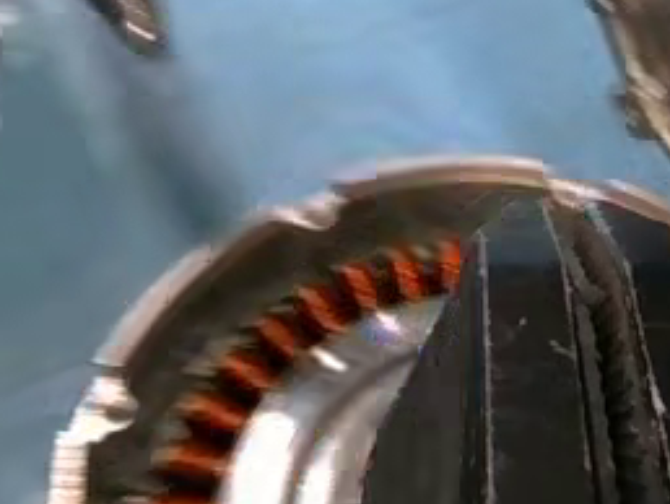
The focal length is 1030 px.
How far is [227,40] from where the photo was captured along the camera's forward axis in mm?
189

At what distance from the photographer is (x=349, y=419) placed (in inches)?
4.92

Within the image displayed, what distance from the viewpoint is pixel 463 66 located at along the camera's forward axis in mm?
187

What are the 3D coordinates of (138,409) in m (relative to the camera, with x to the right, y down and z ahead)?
(-0.022, 0.017, 0.121)

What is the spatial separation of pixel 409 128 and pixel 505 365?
11.2cm

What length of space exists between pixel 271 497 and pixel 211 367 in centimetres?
1.7

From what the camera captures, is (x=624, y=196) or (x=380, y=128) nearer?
(x=624, y=196)

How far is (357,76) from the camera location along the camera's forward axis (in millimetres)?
185

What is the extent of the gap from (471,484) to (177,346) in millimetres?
67

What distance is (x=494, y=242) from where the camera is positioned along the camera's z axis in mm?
87

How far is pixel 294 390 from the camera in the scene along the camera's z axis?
0.127m

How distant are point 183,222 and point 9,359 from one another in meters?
0.033

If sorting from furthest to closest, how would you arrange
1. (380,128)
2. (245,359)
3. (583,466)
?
(380,128) > (245,359) > (583,466)

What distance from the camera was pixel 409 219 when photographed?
0.134 m

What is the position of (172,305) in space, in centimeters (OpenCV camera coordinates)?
(-1.9, 0.6, 12.4)

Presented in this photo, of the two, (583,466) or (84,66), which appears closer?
(583,466)

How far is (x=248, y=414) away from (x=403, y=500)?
61 millimetres

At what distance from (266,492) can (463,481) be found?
0.195 ft

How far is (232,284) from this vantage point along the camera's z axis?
129mm

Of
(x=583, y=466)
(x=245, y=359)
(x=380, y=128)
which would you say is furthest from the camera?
(x=380, y=128)

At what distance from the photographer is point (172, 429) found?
12.3cm

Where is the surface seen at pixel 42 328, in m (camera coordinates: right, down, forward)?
(-0.042, 0.011, 0.158)
